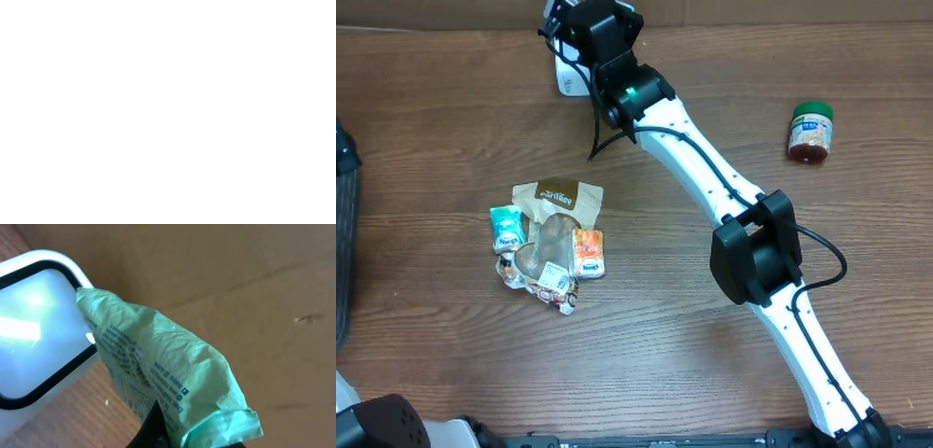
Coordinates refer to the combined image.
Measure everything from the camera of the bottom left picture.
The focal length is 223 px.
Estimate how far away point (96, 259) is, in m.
0.22
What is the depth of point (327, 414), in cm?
21.5
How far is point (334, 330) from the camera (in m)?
0.17
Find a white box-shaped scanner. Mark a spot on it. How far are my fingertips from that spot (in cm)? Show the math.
Where the fingertips would meet: pixel (193, 405), depth ≈ 9.5 cm
White box-shaped scanner: pixel (24, 339), depth ≈ 13.8 cm
Ahead = object depth − fingertip depth = 13.8 − 9.5 = 4.3 cm
Right of the fingertips ≈ -10.6 cm
Down from the fingertips ≈ -2.5 cm
Distance = √(ahead² + right² + down²) = √(4.3² + (-10.6)² + (-2.5)²) = 11.7 cm
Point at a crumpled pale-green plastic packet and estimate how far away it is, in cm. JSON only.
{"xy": [161, 366], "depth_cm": 7.9}
